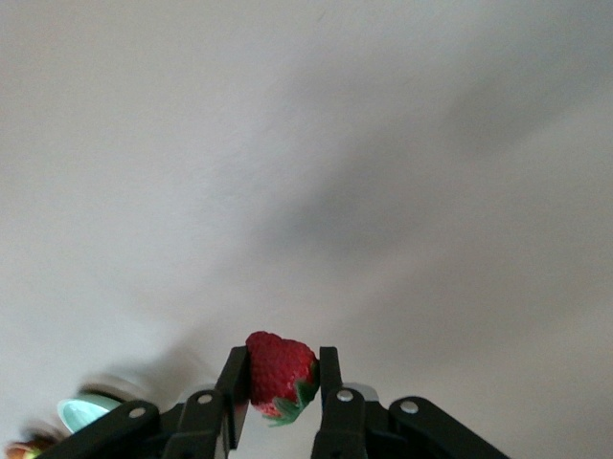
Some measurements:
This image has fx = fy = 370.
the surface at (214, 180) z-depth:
0.316 metres
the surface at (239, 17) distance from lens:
0.242 metres
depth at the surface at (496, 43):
0.213 metres
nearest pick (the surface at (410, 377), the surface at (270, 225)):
The surface at (270, 225)
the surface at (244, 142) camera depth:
0.290 metres
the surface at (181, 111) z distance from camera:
0.290 metres
